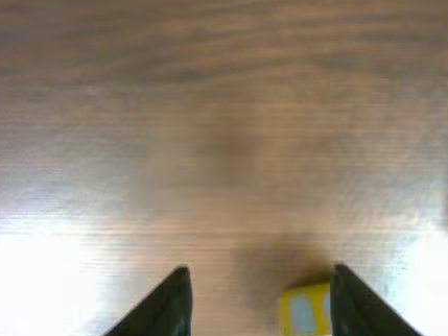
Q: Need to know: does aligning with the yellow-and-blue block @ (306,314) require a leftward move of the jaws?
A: no
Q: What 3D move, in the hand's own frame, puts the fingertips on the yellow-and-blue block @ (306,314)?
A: right by 1.7 centimetres, down by 3.3 centimetres and forward by 1.7 centimetres
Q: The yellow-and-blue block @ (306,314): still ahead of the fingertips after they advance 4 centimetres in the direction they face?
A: no
